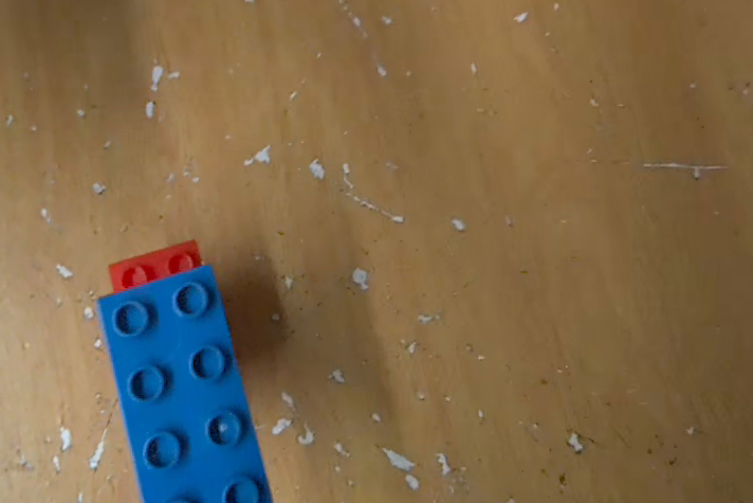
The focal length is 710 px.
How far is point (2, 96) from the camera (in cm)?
31.0
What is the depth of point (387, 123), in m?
0.34
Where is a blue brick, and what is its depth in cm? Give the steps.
Location: (198, 461)
Edge pixels: (126, 427), (246, 398)
Size in pixels = sqrt((246 - 126)^2 + (427 - 398)^2) = 123 px
Physical size: about 3.1 cm
Distance = focal length * physical size / size in pixels = 710 * 3.1 / 123 = 17.9 cm
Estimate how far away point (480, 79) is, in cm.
34.7
